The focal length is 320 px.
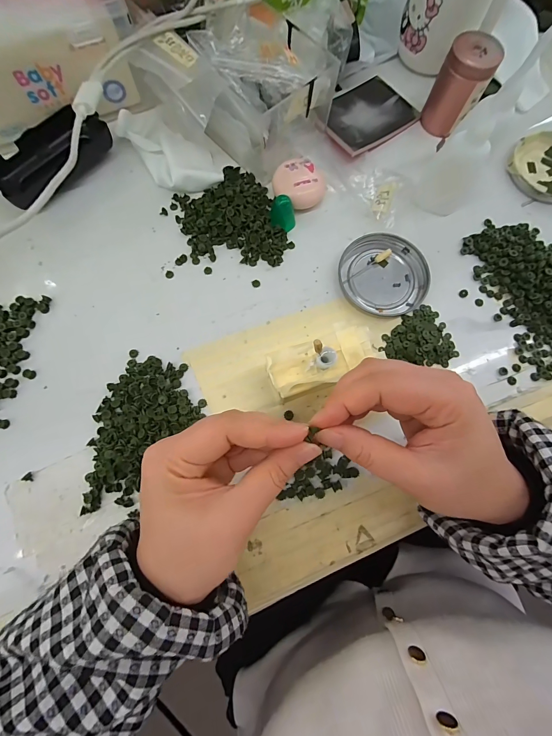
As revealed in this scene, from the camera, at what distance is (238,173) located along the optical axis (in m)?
0.31

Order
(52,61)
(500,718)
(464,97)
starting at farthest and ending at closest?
1. (464,97)
2. (52,61)
3. (500,718)

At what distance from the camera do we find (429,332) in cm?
27.7

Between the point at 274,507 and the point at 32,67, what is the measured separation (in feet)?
1.34

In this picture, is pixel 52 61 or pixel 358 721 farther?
pixel 52 61

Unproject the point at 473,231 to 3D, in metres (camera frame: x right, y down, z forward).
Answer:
(0.189, -0.131, 0.311)

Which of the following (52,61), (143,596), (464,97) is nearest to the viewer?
(143,596)

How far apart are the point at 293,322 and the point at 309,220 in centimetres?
10.4

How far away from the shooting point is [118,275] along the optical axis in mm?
289

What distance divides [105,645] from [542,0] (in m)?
0.69

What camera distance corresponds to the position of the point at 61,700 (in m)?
0.15

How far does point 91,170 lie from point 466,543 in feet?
1.42

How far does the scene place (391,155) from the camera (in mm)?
322

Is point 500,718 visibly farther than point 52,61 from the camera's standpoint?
No

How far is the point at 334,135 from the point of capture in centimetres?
31.5

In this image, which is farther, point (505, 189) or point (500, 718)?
point (505, 189)

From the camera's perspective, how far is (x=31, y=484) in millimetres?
246

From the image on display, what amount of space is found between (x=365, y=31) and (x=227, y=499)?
1.593 feet

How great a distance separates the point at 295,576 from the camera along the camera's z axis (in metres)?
0.24

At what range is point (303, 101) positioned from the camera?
0.873 feet

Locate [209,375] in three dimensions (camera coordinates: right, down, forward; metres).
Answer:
(-0.056, 0.006, 0.269)

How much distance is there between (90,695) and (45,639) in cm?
3.5

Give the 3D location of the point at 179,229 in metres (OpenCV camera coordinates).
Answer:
(-0.089, -0.128, 0.300)
